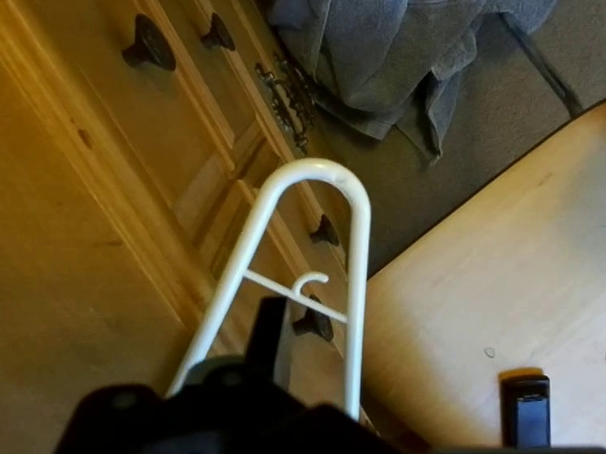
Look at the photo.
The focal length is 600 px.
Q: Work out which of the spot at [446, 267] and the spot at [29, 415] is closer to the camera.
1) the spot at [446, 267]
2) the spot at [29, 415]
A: 2) the spot at [29, 415]
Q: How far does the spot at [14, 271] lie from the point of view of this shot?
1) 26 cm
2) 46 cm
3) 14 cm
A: 1) 26 cm
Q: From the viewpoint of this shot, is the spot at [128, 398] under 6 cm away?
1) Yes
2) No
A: 2) No
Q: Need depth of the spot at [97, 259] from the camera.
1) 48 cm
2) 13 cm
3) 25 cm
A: 3) 25 cm
